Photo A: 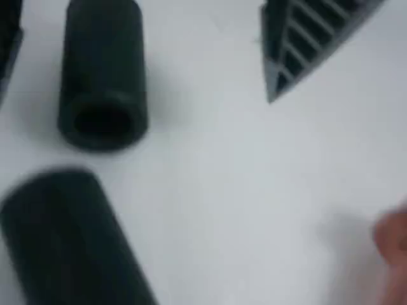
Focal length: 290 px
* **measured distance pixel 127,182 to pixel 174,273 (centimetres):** 8.8
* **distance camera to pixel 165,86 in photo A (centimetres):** 13.7
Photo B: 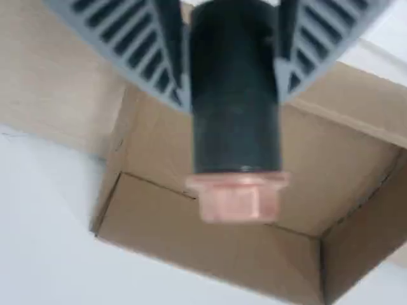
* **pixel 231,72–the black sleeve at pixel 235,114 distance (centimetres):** 1.6
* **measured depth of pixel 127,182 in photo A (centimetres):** 18.3
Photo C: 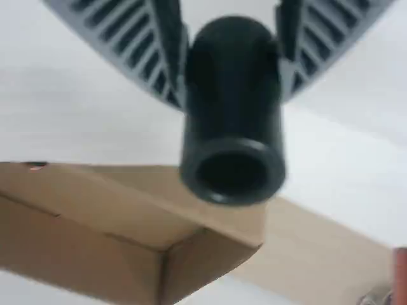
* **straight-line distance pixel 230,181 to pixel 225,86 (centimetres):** 2.4
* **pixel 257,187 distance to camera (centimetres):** 7.3
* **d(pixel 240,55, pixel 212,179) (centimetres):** 3.2
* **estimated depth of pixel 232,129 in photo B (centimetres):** 10.8
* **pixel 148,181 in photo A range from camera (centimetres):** 17.8
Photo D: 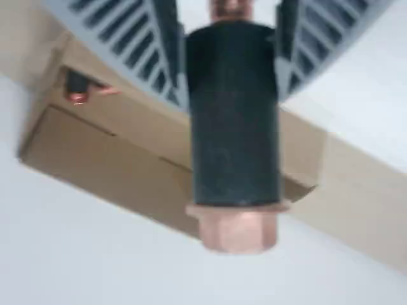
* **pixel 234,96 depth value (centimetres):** 11.1
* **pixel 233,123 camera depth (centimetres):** 11.2
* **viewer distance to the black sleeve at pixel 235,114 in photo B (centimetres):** 10.8
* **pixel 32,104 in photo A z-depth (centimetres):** 16.9
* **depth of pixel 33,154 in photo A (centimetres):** 19.3
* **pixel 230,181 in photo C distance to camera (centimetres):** 7.5
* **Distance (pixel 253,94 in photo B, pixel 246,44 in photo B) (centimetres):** 1.9
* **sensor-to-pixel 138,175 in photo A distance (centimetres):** 17.6
